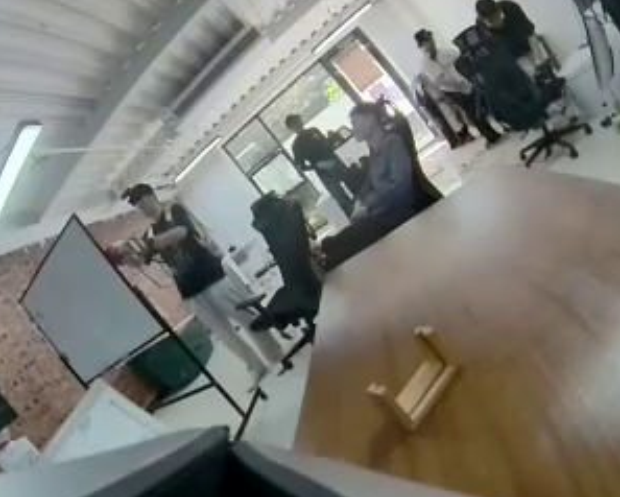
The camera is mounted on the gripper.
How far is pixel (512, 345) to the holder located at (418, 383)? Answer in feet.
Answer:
0.4
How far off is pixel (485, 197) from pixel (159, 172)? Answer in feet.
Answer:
15.3
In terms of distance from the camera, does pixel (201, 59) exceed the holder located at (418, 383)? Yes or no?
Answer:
yes
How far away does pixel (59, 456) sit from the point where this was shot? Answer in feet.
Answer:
0.5
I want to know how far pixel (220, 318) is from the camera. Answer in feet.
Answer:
7.3
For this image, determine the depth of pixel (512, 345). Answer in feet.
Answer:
1.1
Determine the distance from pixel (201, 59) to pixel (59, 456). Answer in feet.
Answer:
14.2
